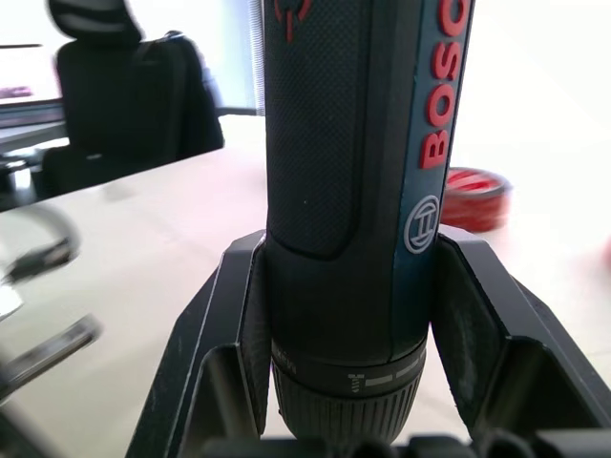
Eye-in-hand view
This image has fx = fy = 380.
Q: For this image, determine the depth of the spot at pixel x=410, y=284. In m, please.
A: Roughly 0.07 meters.
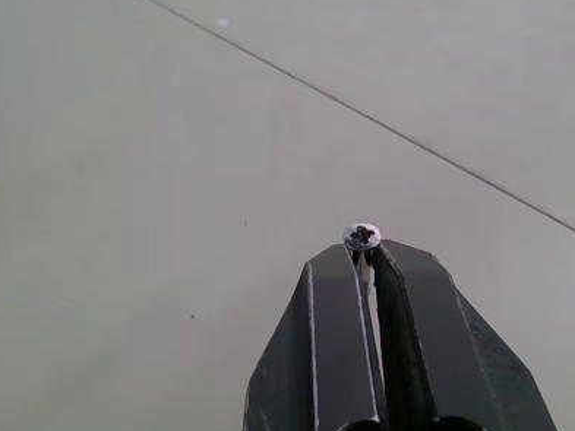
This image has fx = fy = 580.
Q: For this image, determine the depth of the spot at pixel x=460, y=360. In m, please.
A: Roughly 0.06 meters.
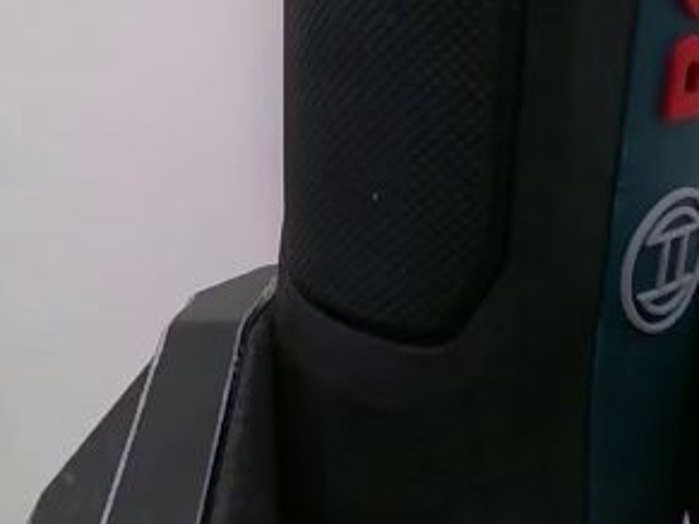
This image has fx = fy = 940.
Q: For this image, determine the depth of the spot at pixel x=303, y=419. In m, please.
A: Roughly 0.08 meters.
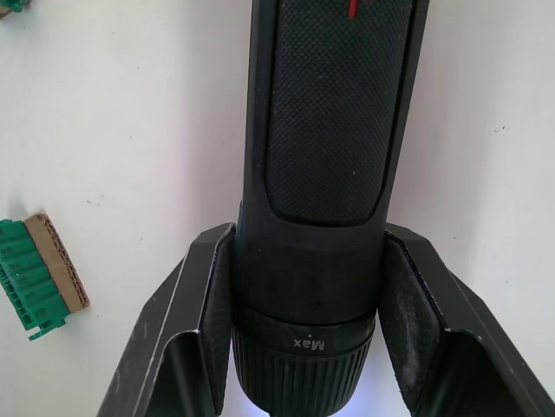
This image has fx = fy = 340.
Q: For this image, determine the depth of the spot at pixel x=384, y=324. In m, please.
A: Roughly 0.08 meters.
